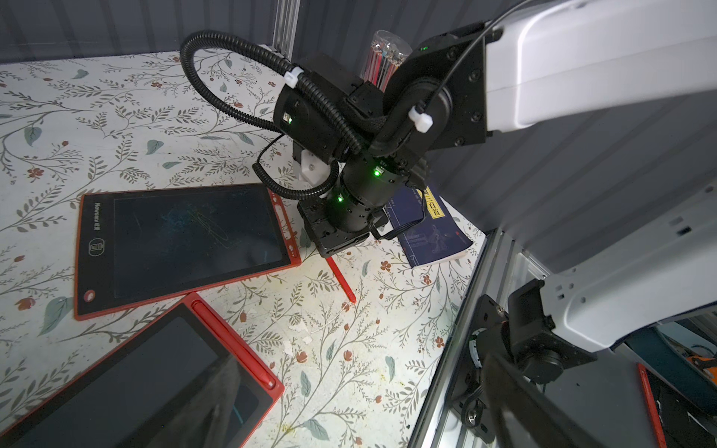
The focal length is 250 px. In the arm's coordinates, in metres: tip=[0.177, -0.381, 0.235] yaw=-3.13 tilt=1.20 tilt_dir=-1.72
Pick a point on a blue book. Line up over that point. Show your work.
Blue book: pixel (434, 241)
Spot straight below the gripper: (278, 418)
Error right in the image ≈ 0.228 m
Error up in the image ≈ 0.248 m
Image right, in the arm's axes = (cos(yaw), sin(yaw)) = (cos(-3.13), sin(-3.13)) = (-1.000, -0.012)
Image up, in the arm's axes = (-sin(yaw), cos(yaw)) = (0.012, -1.000)
Move = error right * image right + error up * image up = 0.228 * (-1.000, -0.012) + 0.248 * (0.012, -1.000) = (-0.225, -0.251) m
Goal = tip + move = (0.177, -0.381) + (-0.225, -0.251) = (-0.048, -0.632) m
Distance to move = sqrt((-0.225)^2 + (-0.251)^2) = 0.337 m
Already lined up (within 0.02 m)? 0.337 >= 0.02, so no
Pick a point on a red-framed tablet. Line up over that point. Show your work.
Red-framed tablet: pixel (165, 243)
Spot straight below the gripper: (278, 418)
Error right in the image ≈ -0.162 m
Error up in the image ≈ 0.153 m
Image right, in the arm's axes = (cos(yaw), sin(yaw)) = (cos(-3.13), sin(-3.13)) = (-1.000, -0.012)
Image up, in the arm's axes = (-sin(yaw), cos(yaw)) = (0.012, -1.000)
Move = error right * image right + error up * image up = -0.162 * (-1.000, -0.012) + 0.153 * (0.012, -1.000) = (0.164, -0.151) m
Goal = tip + move = (0.177, -0.381) + (0.164, -0.151) = (0.341, -0.532) m
Distance to move = sqrt(0.164^2 + (-0.151)^2) = 0.223 m
Already lined up (within 0.02 m)? 0.223 >= 0.02, so no
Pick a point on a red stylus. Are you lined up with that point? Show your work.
Red stylus: pixel (337, 271)
Spot straight below the gripper: (278, 418)
Error right in the image ≈ 0.050 m
Error up in the image ≈ 0.159 m
Image right, in the arm's axes = (cos(yaw), sin(yaw)) = (cos(-3.13), sin(-3.13)) = (-1.000, -0.012)
Image up, in the arm's axes = (-sin(yaw), cos(yaw)) = (0.012, -1.000)
Move = error right * image right + error up * image up = 0.050 * (-1.000, -0.012) + 0.159 * (0.012, -1.000) = (-0.048, -0.160) m
Goal = tip + move = (0.177, -0.381) + (-0.048, -0.160) = (0.129, -0.541) m
Distance to move = sqrt((-0.048)^2 + (-0.160)^2) = 0.167 m
Lined up (within 0.02 m)? 0.167 >= 0.02, so no
